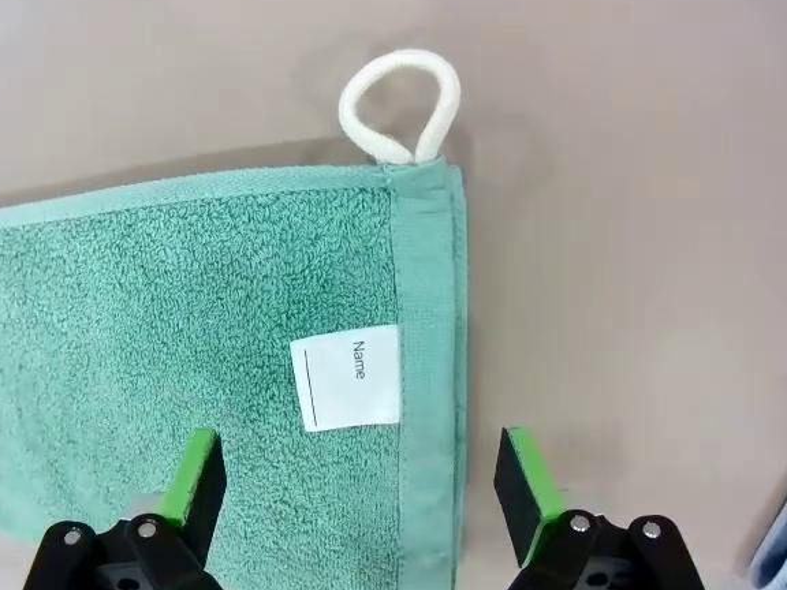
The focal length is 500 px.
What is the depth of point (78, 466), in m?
0.182
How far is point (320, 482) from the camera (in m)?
0.163
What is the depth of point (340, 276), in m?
0.141
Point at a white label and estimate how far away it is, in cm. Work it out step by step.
Position in the image: (346, 377)
Endpoints: (296, 384), (401, 374)
Apparent size = √((401 − 296)² + (384 − 374)²) = 105 px
Actual size ≈ 3.2 cm
Distance = focal length × actual size ÷ apparent size = 500 × 3.2 ÷ 105 = 15.2 cm
